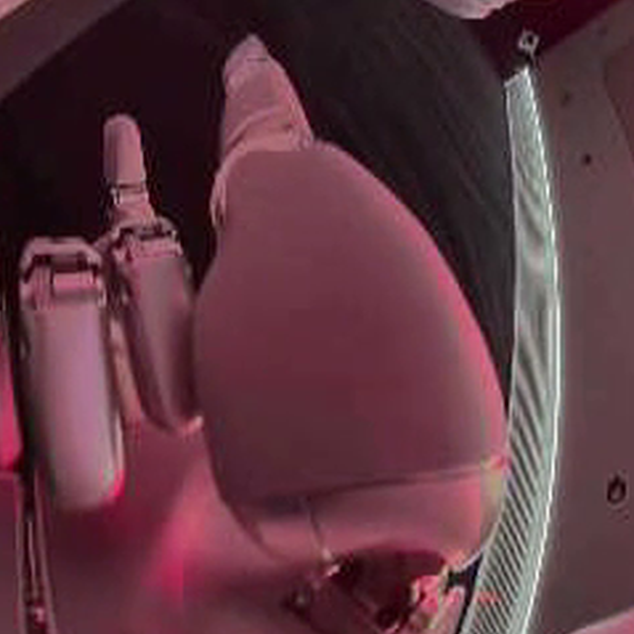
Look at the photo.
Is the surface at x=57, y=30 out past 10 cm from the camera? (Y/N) Y.
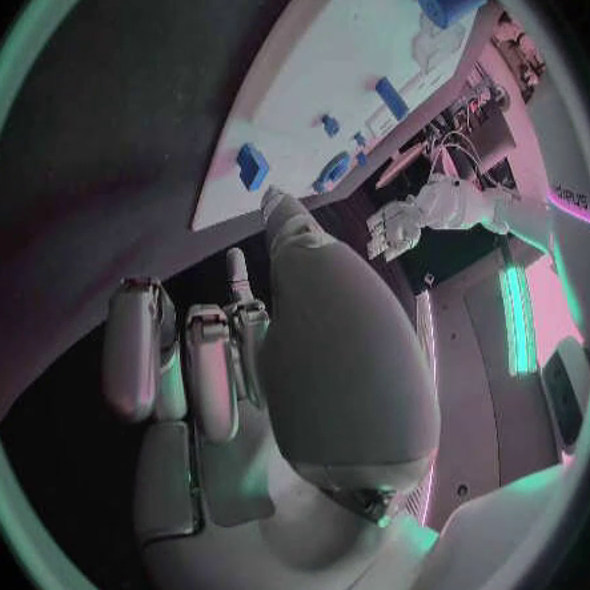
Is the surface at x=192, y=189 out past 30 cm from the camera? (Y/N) N.
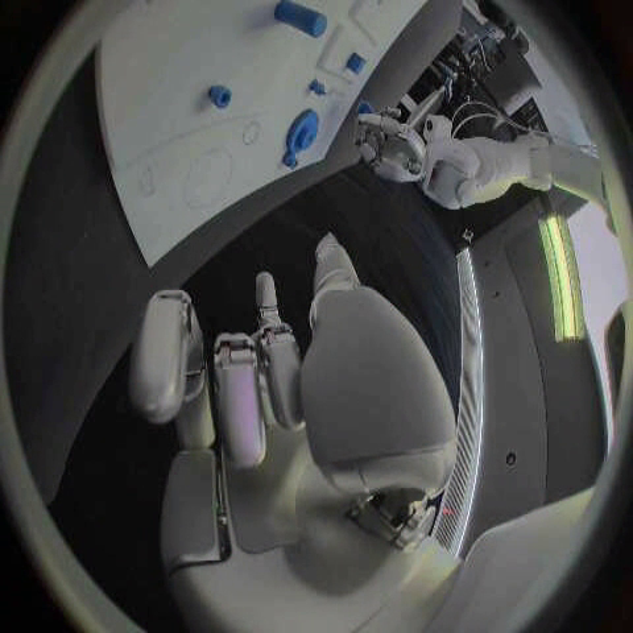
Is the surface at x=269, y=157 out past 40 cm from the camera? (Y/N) N.
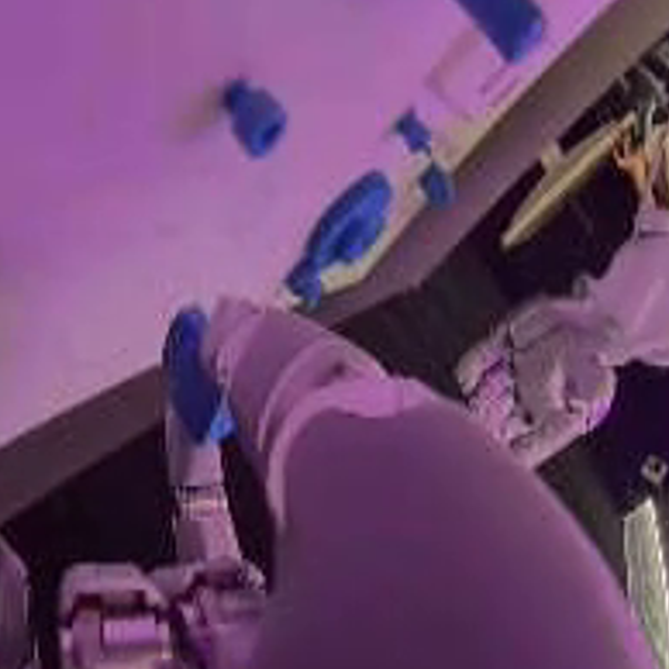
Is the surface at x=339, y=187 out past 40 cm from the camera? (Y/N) N.
